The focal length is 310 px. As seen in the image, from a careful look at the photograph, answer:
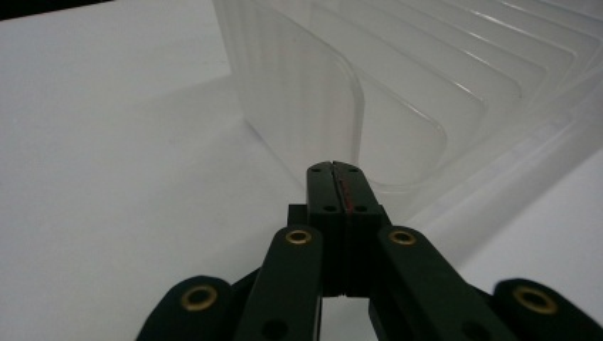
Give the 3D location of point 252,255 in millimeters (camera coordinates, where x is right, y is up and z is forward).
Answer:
(-22, -40, 145)

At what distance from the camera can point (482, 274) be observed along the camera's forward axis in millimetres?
140

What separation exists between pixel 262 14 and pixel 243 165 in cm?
8.9

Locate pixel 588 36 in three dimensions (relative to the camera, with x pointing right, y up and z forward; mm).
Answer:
(187, 87, 199)

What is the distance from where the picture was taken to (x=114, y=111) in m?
0.21

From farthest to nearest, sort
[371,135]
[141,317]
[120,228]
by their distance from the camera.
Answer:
[371,135]
[120,228]
[141,317]

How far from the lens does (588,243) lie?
151 mm

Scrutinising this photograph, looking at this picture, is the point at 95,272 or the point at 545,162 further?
the point at 545,162

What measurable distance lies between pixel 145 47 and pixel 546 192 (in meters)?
0.32

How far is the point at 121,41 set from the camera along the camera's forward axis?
0.28 meters

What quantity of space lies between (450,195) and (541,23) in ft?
0.50

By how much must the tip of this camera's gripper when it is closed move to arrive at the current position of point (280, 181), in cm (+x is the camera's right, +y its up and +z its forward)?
(-2.2, 0.0, 6.2)

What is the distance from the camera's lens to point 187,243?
14.7 cm

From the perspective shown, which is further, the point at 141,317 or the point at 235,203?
the point at 235,203

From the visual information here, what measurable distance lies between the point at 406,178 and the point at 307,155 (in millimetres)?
69

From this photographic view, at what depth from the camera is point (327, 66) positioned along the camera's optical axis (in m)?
0.10

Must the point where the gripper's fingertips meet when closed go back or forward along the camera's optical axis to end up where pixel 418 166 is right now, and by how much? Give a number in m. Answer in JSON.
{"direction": "forward", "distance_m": 0.070}

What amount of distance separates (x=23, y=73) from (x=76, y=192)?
149mm

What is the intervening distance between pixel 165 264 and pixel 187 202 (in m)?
0.04

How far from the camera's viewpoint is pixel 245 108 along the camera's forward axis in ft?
0.63

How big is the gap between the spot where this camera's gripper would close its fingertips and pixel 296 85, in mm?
42

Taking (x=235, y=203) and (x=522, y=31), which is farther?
(x=522, y=31)

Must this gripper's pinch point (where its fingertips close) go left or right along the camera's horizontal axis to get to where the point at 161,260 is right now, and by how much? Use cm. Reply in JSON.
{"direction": "left", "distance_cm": 7.5}

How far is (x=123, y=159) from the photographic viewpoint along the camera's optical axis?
7.18 inches

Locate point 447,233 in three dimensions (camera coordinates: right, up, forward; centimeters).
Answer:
(7.4, -3.2, 15.3)

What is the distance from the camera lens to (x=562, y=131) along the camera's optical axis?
206 mm

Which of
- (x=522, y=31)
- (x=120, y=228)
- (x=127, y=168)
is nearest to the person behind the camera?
(x=120, y=228)
